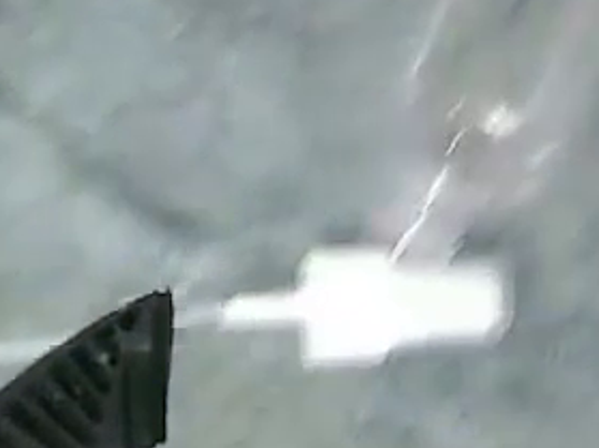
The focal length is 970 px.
The photo places the spot at pixel (263, 76) at a depth of 0.20 m.
The photo places the spot at pixel (153, 204) at a depth of 0.21 m.
The photo places the spot at pixel (65, 419) at a depth of 0.10 m.
The photo places the spot at pixel (400, 350) at a depth of 0.22 m.
The photo places the spot at pixel (99, 166) at a depth of 0.21 m.
The photo places the spot at pixel (503, 269) at a depth of 0.22 m.
